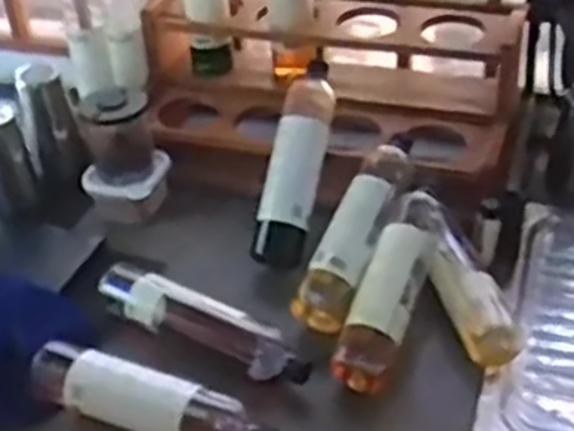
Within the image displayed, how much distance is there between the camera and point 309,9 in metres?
1.332

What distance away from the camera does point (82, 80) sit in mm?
1471

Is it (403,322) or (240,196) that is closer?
(403,322)

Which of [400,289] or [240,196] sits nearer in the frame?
[400,289]

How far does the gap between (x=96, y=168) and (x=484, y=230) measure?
0.522 metres

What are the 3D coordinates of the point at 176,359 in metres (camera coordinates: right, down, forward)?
(-0.128, 0.167, 1.110)

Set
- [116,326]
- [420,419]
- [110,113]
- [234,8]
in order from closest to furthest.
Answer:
[420,419]
[116,326]
[110,113]
[234,8]

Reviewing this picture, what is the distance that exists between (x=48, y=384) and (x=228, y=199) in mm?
415

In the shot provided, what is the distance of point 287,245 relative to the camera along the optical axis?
117.3cm

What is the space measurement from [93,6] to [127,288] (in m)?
0.523

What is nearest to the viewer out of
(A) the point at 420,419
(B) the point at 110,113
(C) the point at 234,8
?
(A) the point at 420,419

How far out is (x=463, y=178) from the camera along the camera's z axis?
3.759ft

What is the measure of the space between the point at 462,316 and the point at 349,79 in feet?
1.568

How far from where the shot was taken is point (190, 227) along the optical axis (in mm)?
1333

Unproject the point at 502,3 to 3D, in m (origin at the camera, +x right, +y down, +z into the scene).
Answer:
(0.303, -0.298, 1.312)

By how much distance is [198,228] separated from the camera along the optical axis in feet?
4.378

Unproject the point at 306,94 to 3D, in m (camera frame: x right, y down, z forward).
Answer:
(0.026, -0.161, 1.242)

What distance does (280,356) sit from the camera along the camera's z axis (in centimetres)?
105.0

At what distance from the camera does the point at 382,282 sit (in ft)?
3.419

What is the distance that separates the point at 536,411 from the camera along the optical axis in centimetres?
104.8

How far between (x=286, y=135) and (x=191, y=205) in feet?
0.697

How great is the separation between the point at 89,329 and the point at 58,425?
0.125 metres

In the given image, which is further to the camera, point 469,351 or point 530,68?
point 530,68
